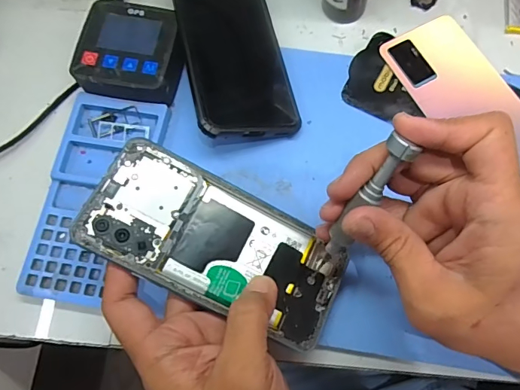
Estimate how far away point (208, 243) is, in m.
0.261
